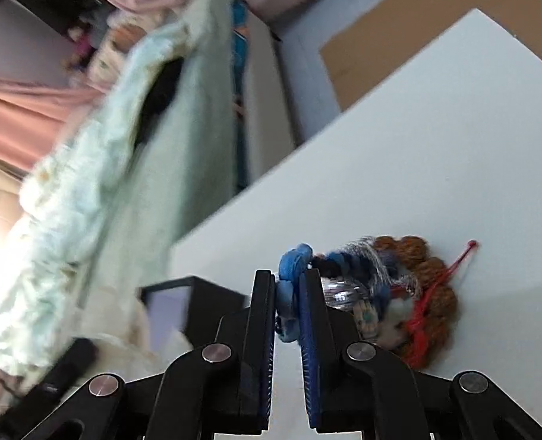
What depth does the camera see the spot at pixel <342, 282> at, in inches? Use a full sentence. The spot at pixel <342, 282> is at a depth of 7.3 inches.
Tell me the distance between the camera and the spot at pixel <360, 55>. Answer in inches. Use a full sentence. Looking through the camera, the spot at pixel <360, 55> is about 42.7 inches away.
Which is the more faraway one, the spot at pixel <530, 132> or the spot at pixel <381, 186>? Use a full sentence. Between the spot at pixel <530, 132> and the spot at pixel <381, 186>, the one lying at greater depth is the spot at pixel <381, 186>.
